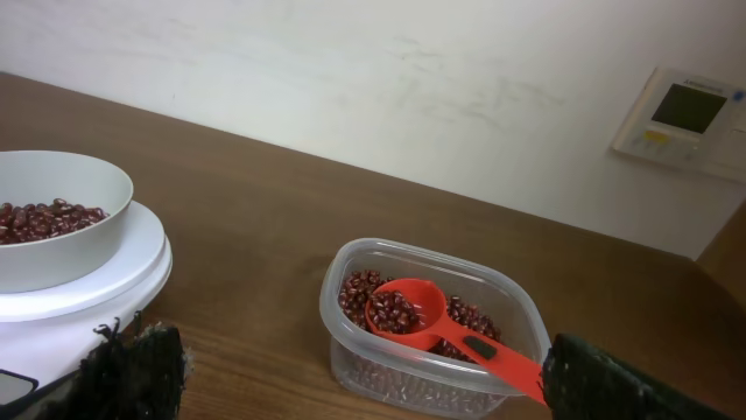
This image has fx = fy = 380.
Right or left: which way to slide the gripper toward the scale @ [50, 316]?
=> Left
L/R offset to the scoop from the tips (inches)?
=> Right by 3.1 in
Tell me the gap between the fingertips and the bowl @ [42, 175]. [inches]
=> 12.8 in
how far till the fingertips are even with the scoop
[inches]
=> 3.6 in
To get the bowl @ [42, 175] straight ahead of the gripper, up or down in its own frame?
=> Down
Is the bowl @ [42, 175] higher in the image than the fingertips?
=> Yes
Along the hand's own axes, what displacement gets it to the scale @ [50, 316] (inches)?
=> Left by 7.9 in, down by 3.4 in, forward by 4.4 in
